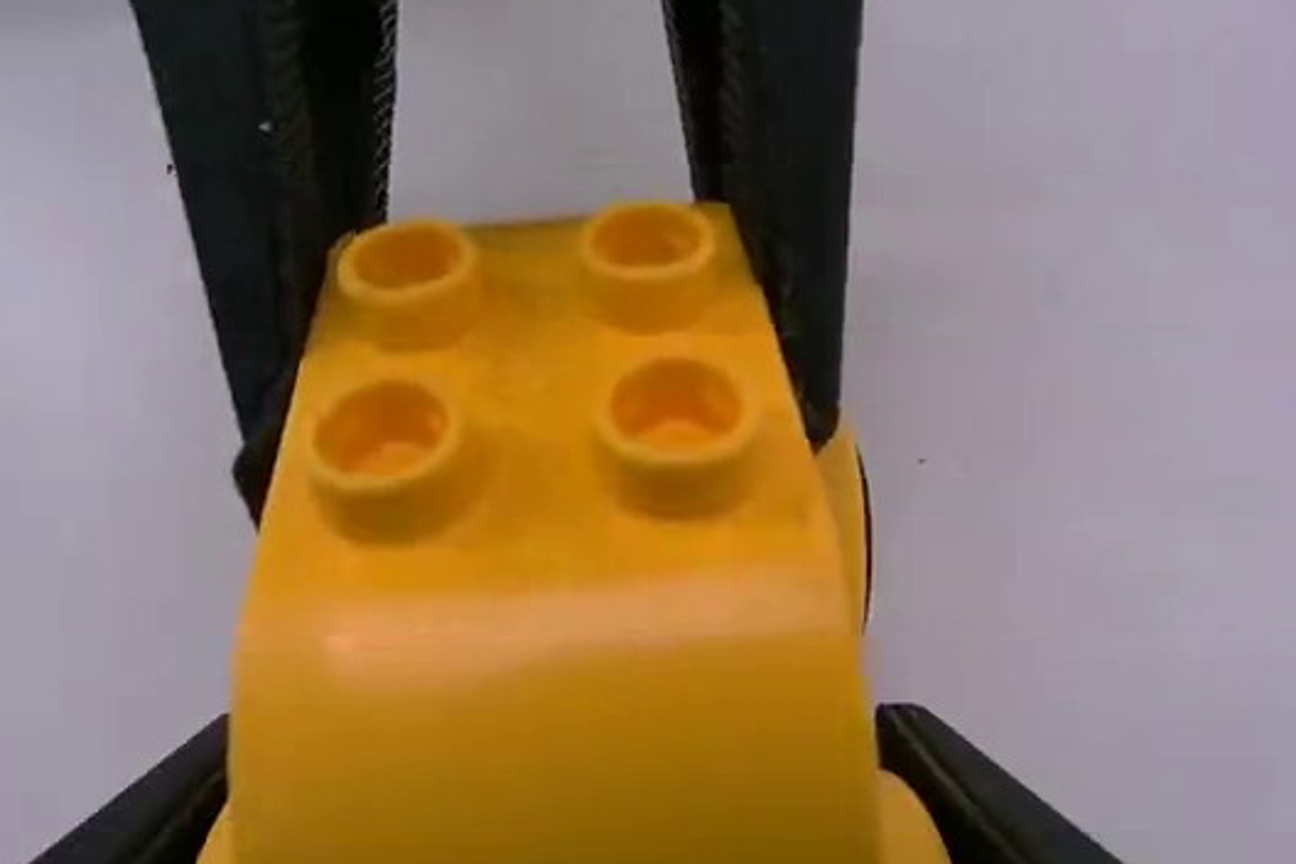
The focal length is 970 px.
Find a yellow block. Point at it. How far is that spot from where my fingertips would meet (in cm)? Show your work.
Where the fingertips would meet: at (579, 764), depth ~ 9.5 cm
Yellow block: at (555, 742), depth ~ 5.3 cm
Ahead = object depth - fingertip depth = 5.3 - 9.5 = -4.2 cm
Right of the fingertips ~ -0.2 cm
Down from the fingertips ~ -1.6 cm
Total distance = sqrt(ahead**2 + right**2 + down**2) = sqrt((-4.2)**2 + (-0.2)**2 + (-1.6)**2) = 4.5 cm
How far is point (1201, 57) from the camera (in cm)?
23.0
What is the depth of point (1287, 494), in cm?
13.3
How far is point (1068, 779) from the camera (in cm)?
10.5
